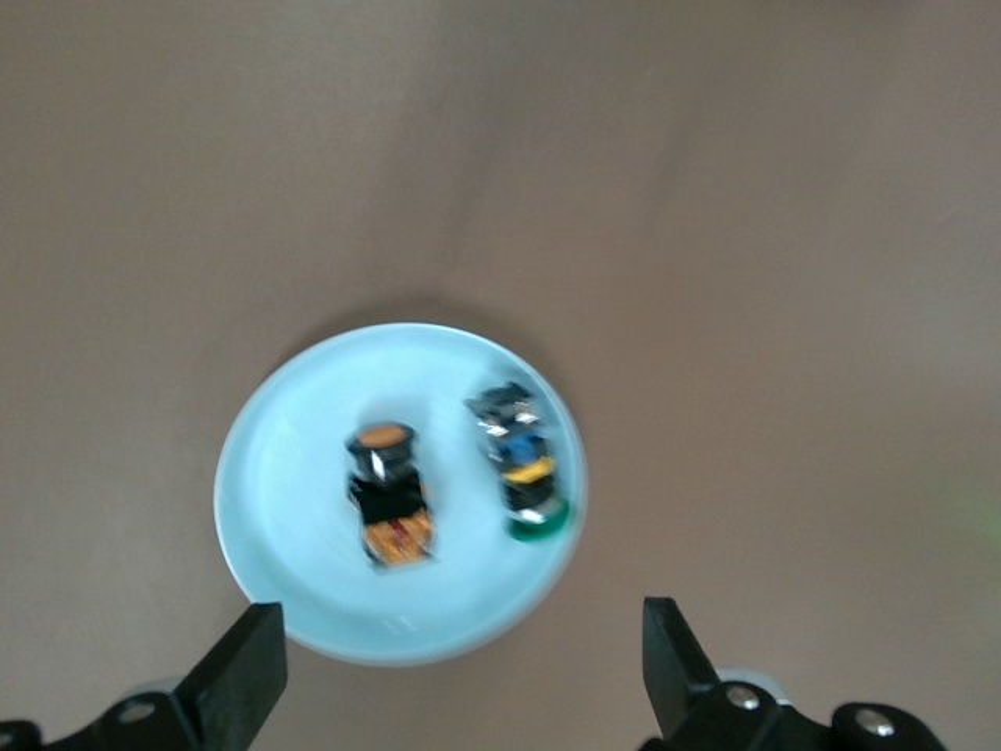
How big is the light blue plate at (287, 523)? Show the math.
Physical size ~ 19.0 cm
Edges: (215, 494), (585, 494)
Size in the image = 585 - 215 = 370 px
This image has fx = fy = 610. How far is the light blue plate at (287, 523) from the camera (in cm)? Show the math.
Depth = focal length * physical size / size in the image = 610 * 19.0 / 370 = 31.3 cm
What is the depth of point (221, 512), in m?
0.295
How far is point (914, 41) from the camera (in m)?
0.341
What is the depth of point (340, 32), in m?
0.273
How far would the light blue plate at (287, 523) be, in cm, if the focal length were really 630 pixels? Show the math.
Depth = focal length * physical size / size in the image = 630 * 19.0 / 370 = 32.4 cm
